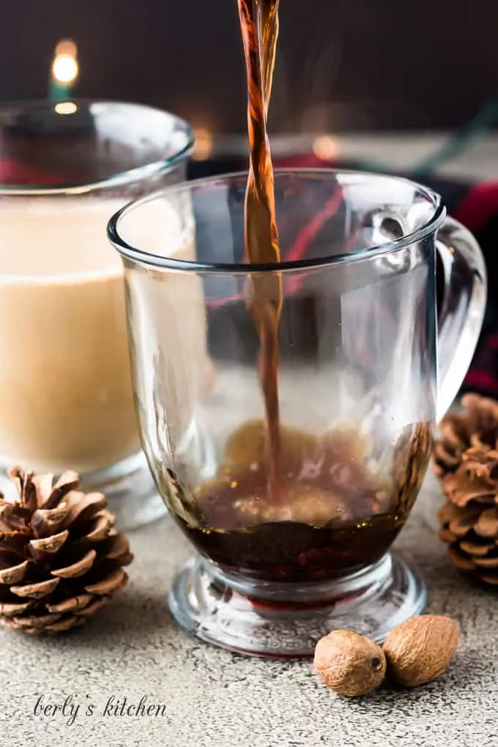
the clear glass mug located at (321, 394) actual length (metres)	0.135
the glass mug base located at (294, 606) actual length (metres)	0.071
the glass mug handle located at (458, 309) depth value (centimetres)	52.1
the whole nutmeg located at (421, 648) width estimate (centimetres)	1.7
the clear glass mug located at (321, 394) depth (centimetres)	49.7
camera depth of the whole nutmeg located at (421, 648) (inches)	18.5
